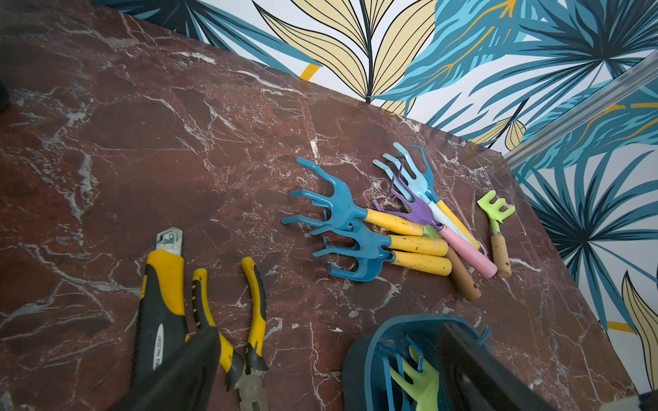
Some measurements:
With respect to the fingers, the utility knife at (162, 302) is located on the left.
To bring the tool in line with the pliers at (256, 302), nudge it left.
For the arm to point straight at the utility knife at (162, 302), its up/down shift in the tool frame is 6.1 cm down.
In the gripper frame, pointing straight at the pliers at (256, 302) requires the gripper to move down.
